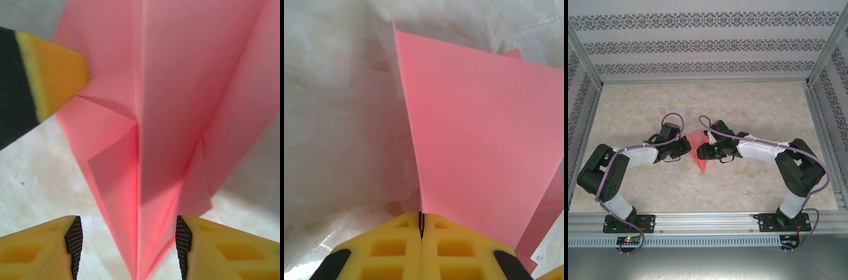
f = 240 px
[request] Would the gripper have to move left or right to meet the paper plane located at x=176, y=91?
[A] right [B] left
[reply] [A] right
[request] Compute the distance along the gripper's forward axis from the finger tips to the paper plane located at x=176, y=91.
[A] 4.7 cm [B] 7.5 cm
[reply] [A] 4.7 cm
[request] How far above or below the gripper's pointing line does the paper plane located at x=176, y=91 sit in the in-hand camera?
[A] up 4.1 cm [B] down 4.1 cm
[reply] [A] up 4.1 cm
